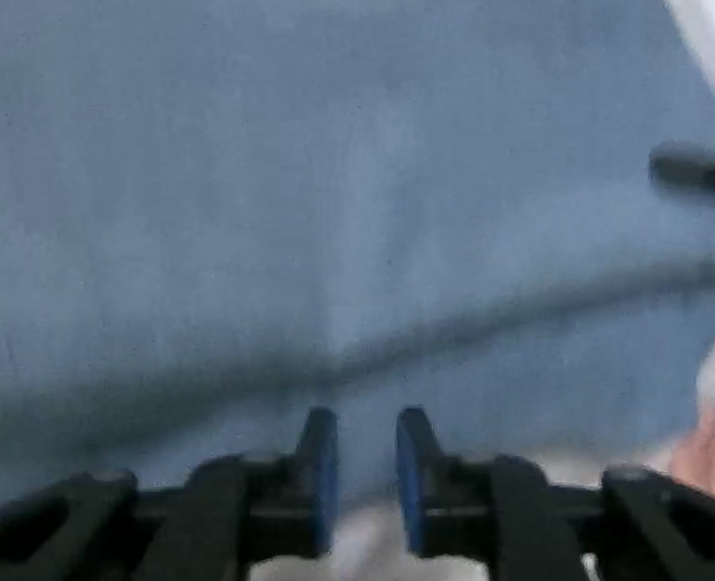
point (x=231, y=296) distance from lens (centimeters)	18.6
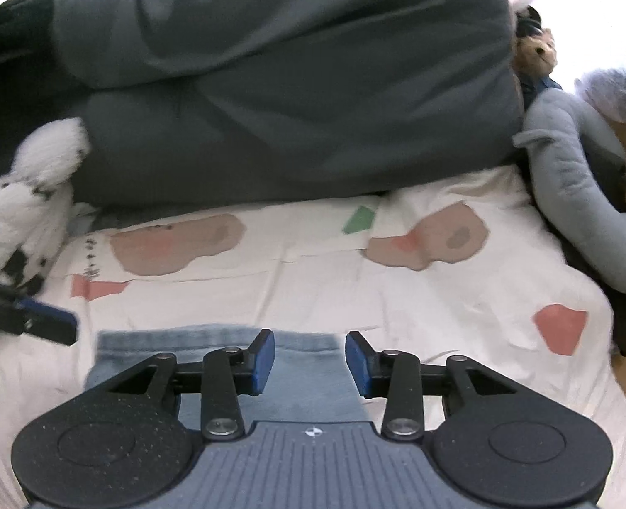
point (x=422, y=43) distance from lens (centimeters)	28.0
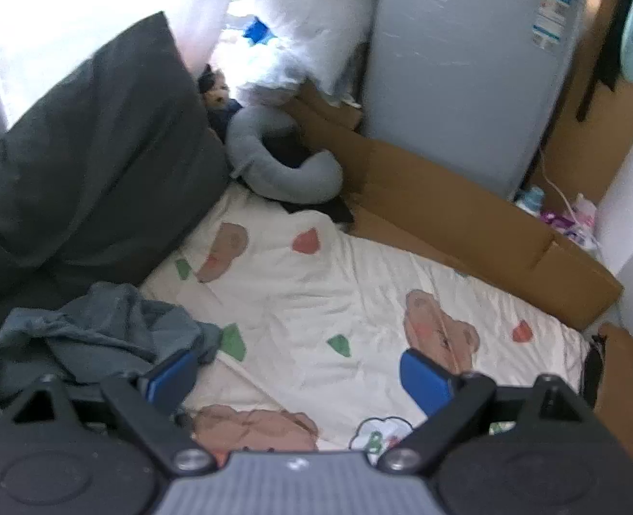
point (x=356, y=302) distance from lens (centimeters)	73.6
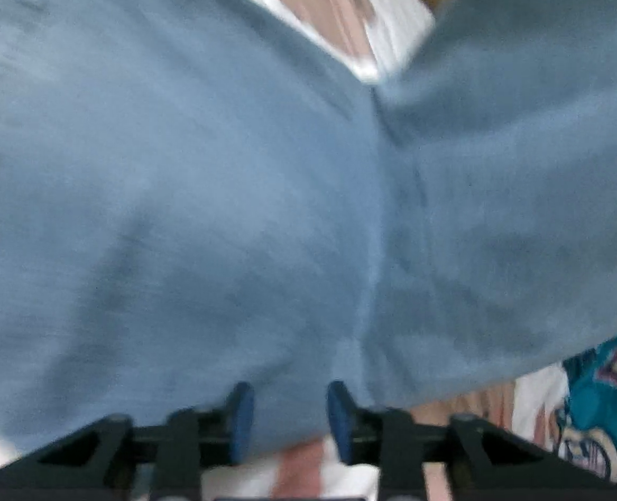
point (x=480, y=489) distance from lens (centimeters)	5.7
